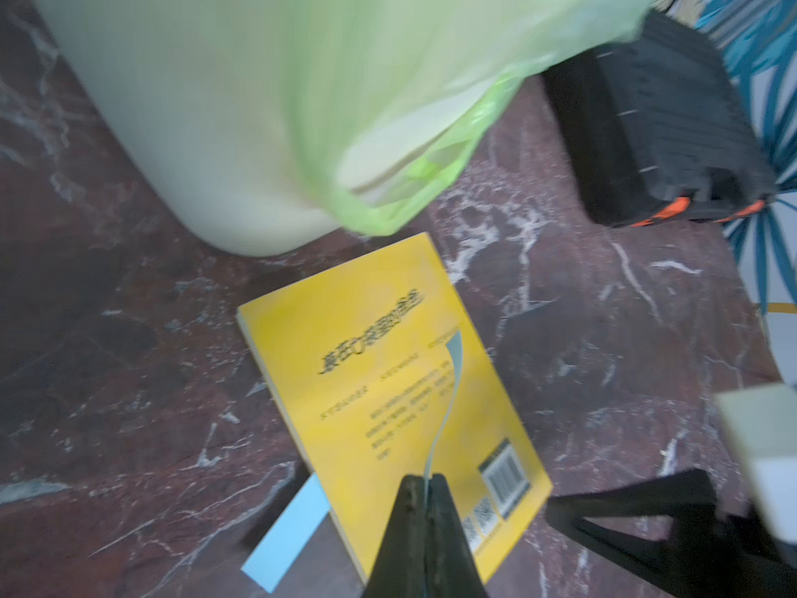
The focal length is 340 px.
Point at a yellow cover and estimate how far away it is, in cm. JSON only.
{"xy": [347, 335], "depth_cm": 21.1}
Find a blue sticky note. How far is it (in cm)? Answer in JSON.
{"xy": [271, 559], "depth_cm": 17.2}
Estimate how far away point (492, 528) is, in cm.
22.2
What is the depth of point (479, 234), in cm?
30.9
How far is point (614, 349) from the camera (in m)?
0.354
